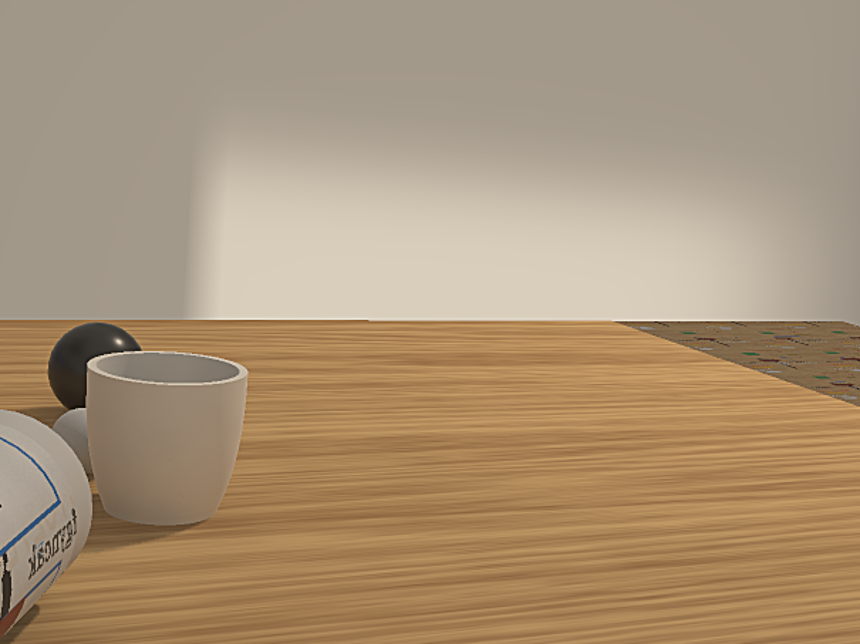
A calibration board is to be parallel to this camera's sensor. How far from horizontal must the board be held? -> 80°
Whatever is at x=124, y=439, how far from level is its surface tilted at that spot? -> 85°
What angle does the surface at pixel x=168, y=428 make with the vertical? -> 3°
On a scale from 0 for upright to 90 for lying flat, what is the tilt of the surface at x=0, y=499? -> 44°
